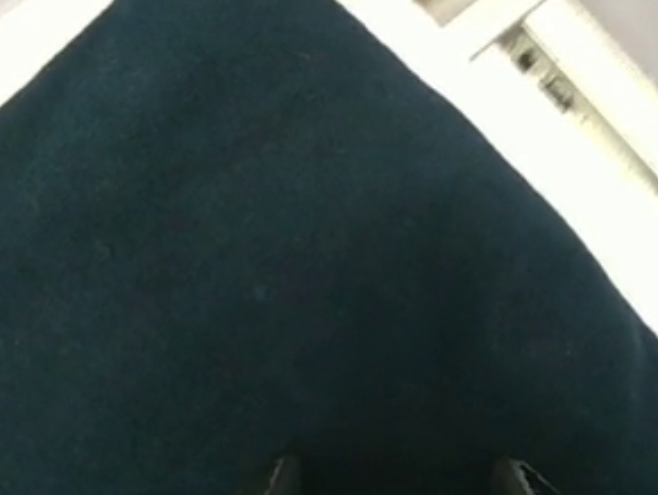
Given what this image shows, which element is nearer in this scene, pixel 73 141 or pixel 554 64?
pixel 73 141

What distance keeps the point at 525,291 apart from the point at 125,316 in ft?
0.24

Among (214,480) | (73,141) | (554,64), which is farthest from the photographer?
(554,64)

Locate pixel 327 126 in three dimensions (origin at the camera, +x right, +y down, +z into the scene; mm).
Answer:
(0, -23, 177)

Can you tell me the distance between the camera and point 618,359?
161mm

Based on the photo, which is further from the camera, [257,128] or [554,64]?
[554,64]

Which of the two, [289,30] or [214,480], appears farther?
[289,30]

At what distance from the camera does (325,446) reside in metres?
0.16

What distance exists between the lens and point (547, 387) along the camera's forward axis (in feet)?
0.52

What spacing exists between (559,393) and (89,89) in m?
0.11

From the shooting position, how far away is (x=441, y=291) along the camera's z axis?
0.543ft

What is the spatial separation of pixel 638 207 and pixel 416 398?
0.07m

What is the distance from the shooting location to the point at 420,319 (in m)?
0.17

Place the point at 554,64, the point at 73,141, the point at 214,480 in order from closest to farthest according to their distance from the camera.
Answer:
the point at 214,480 → the point at 73,141 → the point at 554,64

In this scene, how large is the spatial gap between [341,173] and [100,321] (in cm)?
5.2

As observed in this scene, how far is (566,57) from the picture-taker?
0.652 feet

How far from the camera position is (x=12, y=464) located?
0.15 metres

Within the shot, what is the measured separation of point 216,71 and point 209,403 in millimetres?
64

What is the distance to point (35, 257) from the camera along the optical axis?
0.17 metres

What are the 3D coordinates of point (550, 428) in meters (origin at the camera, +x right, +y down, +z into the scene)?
(0.040, 0.033, 0.158)

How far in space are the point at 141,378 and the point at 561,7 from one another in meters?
0.12

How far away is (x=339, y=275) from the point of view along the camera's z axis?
0.17 m

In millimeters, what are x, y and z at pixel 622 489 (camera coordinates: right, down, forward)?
(54, 44, 155)
